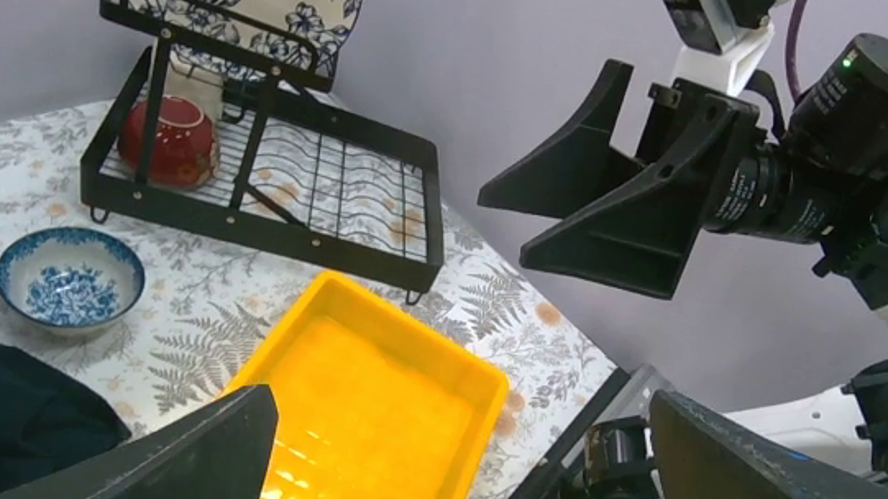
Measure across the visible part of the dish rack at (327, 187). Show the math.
Real span ~ 42.2 cm
Opposite edges: (116, 100), (438, 172)
Span in the image = sqrt((438 - 116)**2 + (172 - 100)**2) = 330 px
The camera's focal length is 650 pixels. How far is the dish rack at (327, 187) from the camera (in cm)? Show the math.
Distance = focal length * real span / span in the image = 650 * 42.2 / 330 = 83.1 cm
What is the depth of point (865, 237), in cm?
37.1
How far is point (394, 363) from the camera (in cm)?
74.8
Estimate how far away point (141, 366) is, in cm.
62.3
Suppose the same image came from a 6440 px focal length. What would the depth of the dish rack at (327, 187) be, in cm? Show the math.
Distance = focal length * real span / span in the image = 6440 * 42.2 / 330 = 823.5 cm
